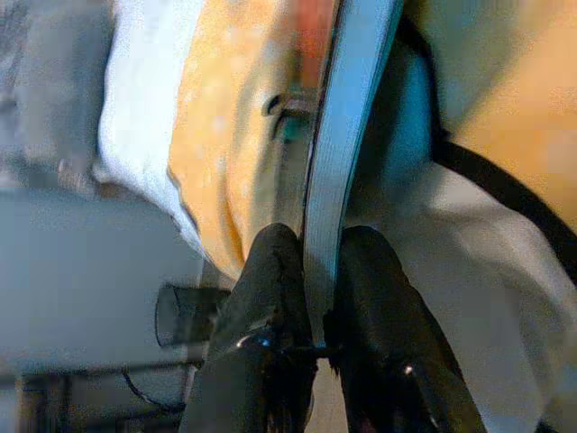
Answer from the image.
Checking: how far is the spot at (328, 228) from my camera right now? [centimeters] A rough figure will do. Don't use digits.
Answer: Seven centimetres
If I'm looking through this camera, how far away is the spot at (229, 54)? [centimeters] A rough figure will do. Don't use digits.
Answer: Twenty-five centimetres
Depth comparison between the spot at (59, 170) and the spot at (47, 143): which is farther?
Answer: The spot at (59, 170)
Figure out whether the spot at (333, 263) or the spot at (221, 160) is nearer the camera.
Answer: The spot at (333, 263)
